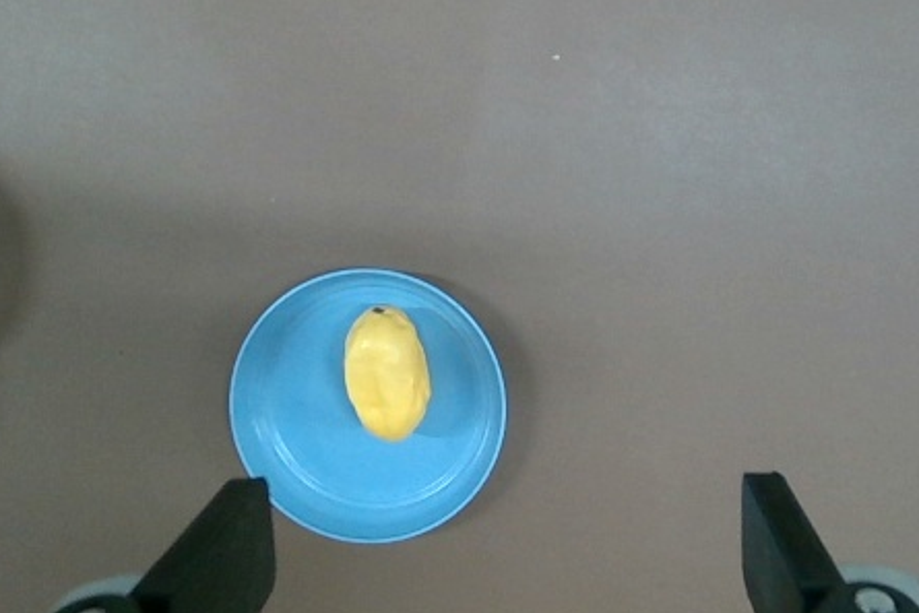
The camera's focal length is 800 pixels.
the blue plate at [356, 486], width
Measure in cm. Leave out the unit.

19.6

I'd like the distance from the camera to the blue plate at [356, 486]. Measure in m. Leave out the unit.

0.579

